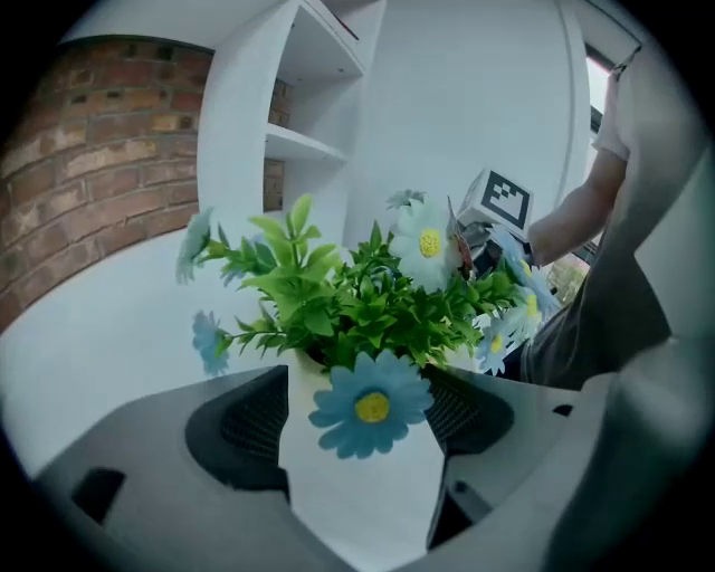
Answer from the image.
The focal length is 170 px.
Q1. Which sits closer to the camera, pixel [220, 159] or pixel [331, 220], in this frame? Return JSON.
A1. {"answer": "pixel [220, 159]"}

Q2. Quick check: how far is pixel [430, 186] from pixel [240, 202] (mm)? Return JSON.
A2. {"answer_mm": 397}

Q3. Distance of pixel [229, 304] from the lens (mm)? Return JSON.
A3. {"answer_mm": 221}

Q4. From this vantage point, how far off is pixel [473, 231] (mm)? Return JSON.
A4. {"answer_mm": 158}

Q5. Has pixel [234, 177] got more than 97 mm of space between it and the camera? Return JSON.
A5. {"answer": true}

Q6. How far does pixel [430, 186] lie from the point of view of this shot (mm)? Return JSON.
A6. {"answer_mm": 352}

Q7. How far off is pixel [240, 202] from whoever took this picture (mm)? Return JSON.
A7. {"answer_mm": 220}

